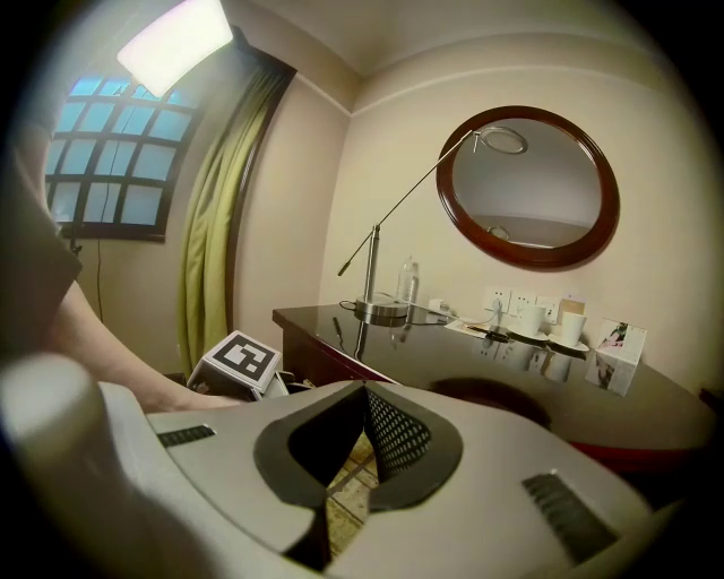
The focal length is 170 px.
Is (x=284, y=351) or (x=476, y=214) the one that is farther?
(x=476, y=214)

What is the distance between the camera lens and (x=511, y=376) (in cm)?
20.7

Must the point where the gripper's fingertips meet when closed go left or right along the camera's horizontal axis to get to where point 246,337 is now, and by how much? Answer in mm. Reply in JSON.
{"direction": "left", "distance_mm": 131}

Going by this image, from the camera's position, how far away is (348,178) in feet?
3.486

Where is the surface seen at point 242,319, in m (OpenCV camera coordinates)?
(-0.661, 0.143, 0.848)

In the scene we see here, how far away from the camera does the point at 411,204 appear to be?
785 millimetres

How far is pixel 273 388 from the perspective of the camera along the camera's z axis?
14.5cm

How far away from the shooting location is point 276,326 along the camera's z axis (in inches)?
39.88

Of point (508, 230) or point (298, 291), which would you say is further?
point (298, 291)

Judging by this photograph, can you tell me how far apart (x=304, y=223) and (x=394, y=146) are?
73.9cm

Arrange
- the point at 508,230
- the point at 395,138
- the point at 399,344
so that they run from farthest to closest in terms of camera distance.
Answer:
the point at 395,138 → the point at 508,230 → the point at 399,344

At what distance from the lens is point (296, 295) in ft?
3.575

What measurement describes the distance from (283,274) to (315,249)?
0.281m

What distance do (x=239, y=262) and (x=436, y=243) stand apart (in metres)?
0.986

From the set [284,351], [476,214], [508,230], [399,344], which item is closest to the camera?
[399,344]

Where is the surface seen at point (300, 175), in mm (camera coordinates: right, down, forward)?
(-385, -759, 939)

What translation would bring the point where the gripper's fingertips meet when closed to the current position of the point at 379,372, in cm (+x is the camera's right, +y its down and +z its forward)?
(3.2, 5.2, 10.9)

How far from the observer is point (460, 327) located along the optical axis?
1.550 ft

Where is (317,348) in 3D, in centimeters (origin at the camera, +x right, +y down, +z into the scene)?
(-7.8, 9.9, 29.6)

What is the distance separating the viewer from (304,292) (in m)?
1.131

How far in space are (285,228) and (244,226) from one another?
241 mm

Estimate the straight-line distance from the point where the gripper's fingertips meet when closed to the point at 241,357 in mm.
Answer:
125

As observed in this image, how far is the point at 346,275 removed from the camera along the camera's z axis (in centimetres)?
105.4

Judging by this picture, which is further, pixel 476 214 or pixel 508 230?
pixel 476 214

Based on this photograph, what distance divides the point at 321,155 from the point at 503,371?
4.793 ft

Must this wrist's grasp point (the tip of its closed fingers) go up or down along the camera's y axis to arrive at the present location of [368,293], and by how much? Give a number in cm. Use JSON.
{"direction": "up", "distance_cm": 5.4}

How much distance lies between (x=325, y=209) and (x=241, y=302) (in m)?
0.818
